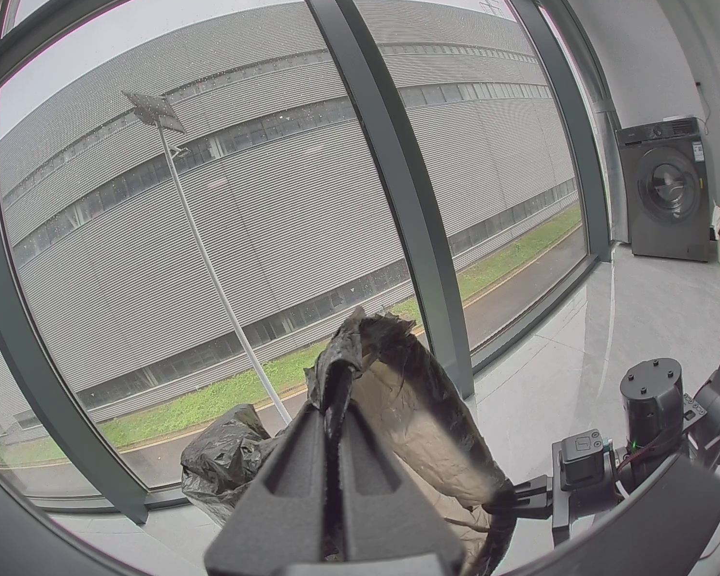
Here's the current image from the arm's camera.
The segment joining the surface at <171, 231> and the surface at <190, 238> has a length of 6.3cm.
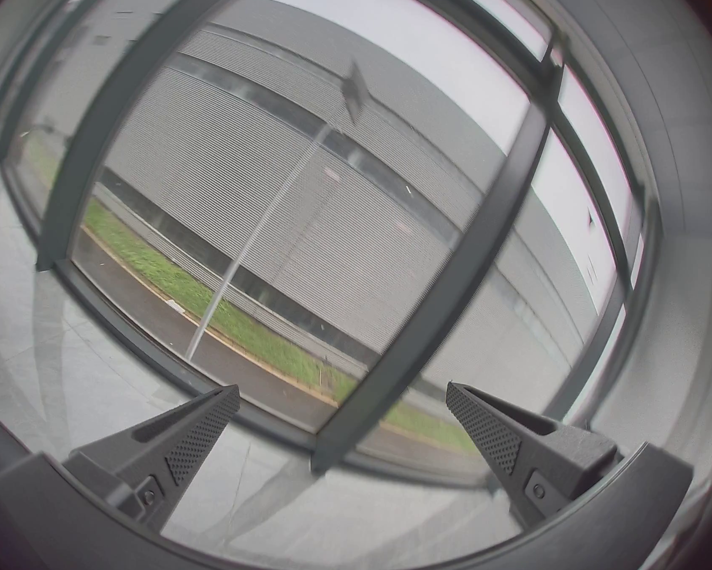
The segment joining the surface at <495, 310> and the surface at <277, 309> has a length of 87.5cm.
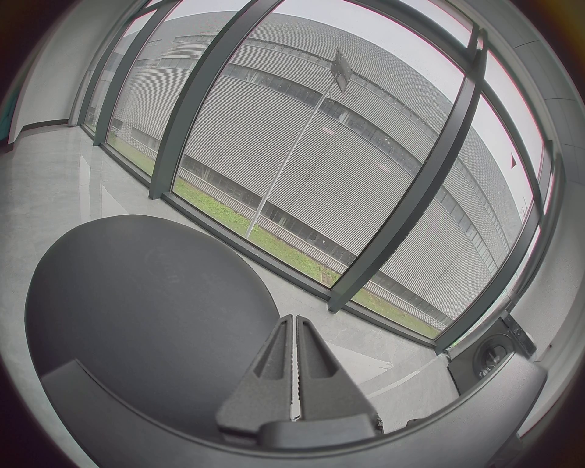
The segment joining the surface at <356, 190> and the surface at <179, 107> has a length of 116.6cm.
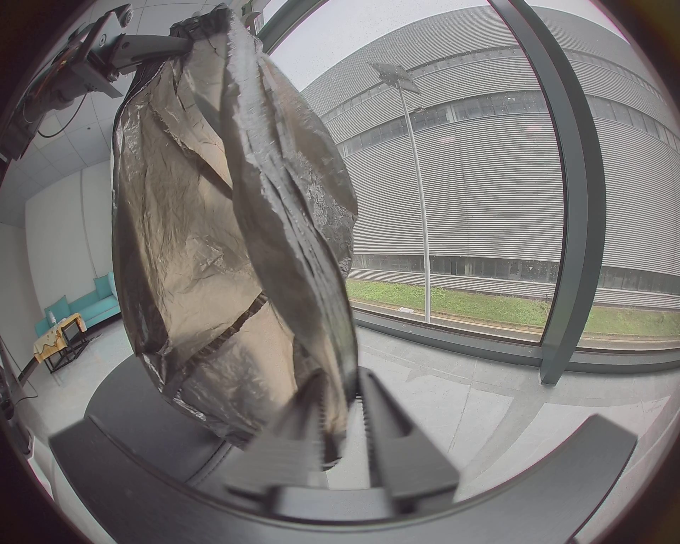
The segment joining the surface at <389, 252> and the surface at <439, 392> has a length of 61.1cm.
